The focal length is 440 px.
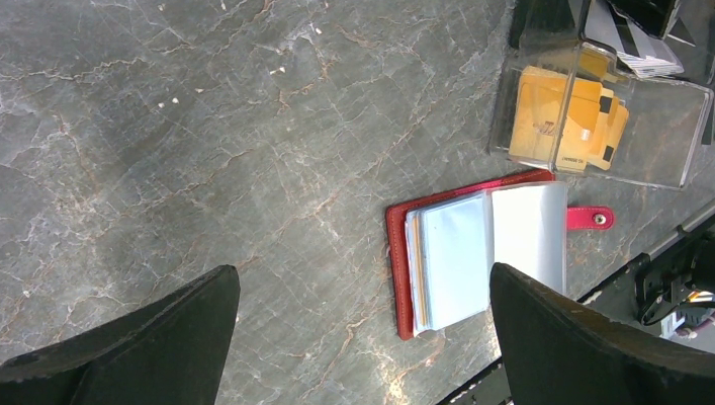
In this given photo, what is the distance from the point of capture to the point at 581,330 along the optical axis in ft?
0.28

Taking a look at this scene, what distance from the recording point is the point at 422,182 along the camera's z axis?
308mm

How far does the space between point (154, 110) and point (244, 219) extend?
0.07 metres

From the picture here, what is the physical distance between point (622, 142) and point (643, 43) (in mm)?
115

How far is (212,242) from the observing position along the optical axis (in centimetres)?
25.4

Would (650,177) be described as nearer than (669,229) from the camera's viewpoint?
Yes

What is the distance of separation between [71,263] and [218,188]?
0.272 ft

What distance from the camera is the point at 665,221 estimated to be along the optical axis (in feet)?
1.49

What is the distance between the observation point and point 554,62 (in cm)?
29.8

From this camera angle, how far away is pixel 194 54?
23.2 cm

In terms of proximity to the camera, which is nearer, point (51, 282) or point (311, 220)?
point (51, 282)

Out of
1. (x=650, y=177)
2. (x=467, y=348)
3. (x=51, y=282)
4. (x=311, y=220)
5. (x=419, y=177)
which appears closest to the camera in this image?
(x=51, y=282)

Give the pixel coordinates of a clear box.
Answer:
[671, 135]

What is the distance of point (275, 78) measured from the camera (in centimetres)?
25.2

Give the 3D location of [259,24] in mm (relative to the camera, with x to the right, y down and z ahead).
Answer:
(-54, -97, 243)

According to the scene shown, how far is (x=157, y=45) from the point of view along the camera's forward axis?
0.735 ft

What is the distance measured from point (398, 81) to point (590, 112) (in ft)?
0.57

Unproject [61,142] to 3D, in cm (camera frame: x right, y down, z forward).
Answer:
(-14.3, -2.9, 21.4)
